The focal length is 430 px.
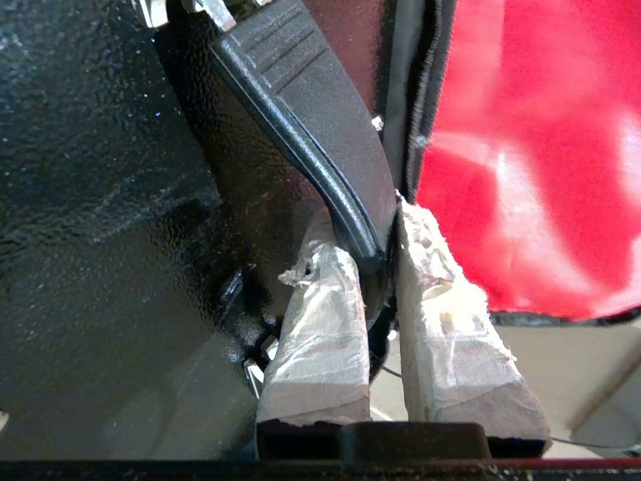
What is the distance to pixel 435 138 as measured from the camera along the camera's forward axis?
20.9cm

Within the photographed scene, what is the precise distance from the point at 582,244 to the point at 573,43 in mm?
115

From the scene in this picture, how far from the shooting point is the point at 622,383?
1.065 ft

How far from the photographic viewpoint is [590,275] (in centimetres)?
25.1

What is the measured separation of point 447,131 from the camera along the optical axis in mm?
207

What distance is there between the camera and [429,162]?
0.216 meters

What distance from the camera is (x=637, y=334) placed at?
294 mm

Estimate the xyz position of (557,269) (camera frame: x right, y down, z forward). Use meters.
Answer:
(0.142, 0.017, 0.251)

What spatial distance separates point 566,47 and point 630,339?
0.752 ft

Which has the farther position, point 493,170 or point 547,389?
point 547,389

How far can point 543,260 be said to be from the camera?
0.813 feet

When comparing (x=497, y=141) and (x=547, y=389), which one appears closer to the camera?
(x=497, y=141)

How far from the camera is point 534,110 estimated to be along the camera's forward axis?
198mm

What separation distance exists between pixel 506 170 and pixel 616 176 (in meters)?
0.054

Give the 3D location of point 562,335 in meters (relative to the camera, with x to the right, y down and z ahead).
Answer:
(0.193, 0.076, 0.332)

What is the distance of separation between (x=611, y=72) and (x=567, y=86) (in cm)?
1.8

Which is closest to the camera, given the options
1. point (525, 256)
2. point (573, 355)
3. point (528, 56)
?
point (528, 56)

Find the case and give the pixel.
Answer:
(62,200)
